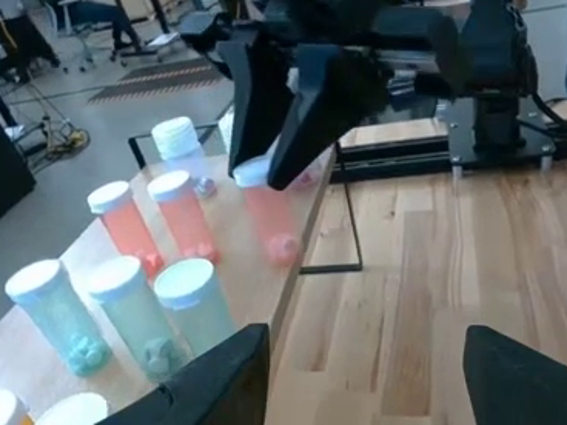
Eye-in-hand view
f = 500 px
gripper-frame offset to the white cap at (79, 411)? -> 9.5 cm to the left / 4.9 cm down / 4.3 cm forward.
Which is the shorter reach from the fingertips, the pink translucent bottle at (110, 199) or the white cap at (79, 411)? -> The white cap.
